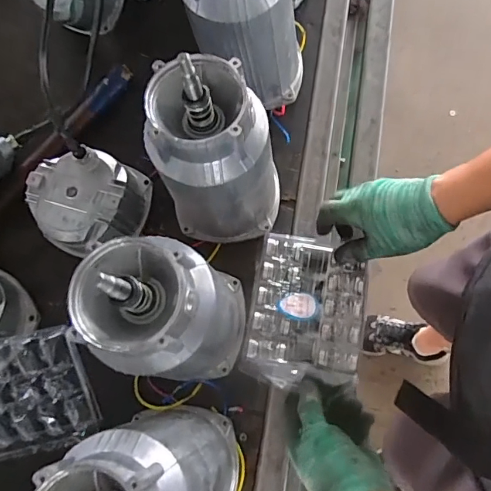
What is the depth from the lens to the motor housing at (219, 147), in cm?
48.6
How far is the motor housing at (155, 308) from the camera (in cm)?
41.9
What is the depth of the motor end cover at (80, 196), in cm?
55.4
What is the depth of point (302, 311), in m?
0.502
